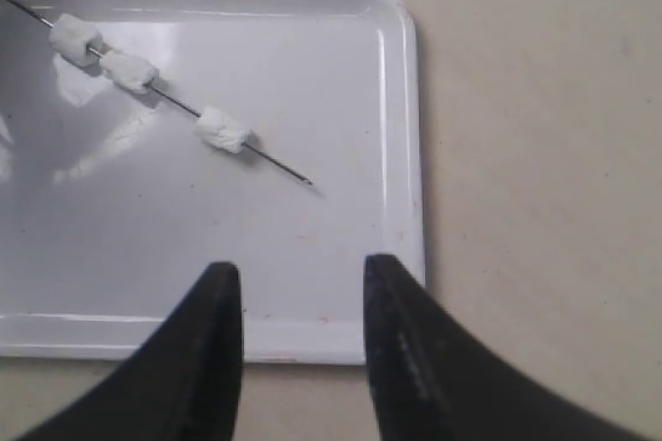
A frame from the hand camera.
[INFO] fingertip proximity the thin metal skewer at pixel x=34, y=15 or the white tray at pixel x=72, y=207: The white tray.
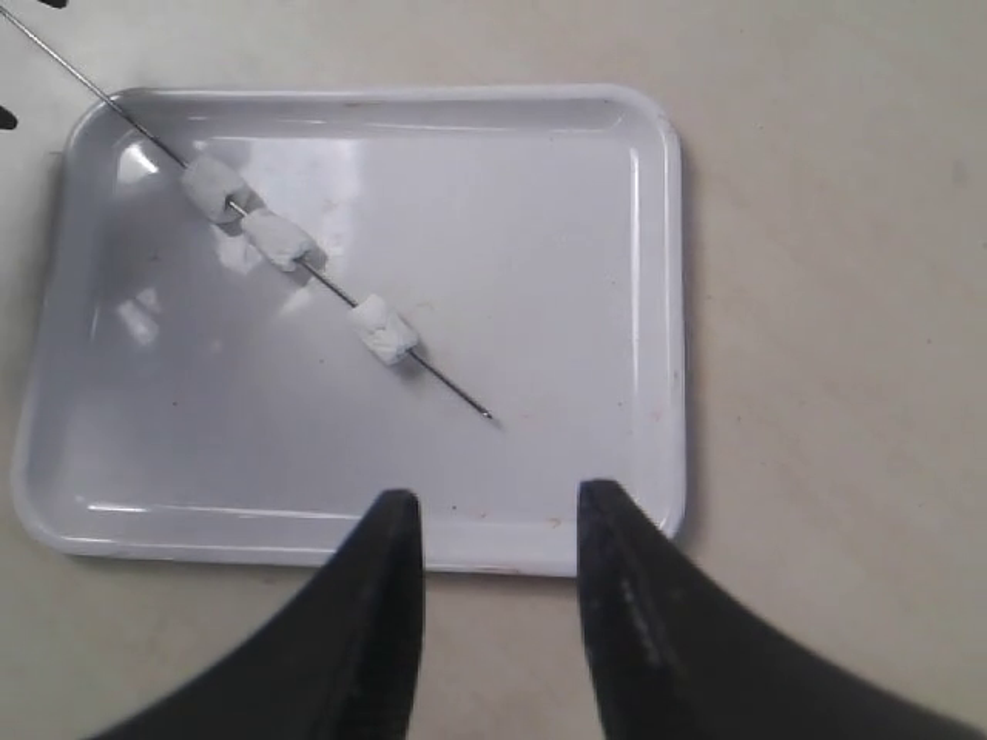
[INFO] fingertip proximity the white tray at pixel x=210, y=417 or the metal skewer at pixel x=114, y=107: The white tray.
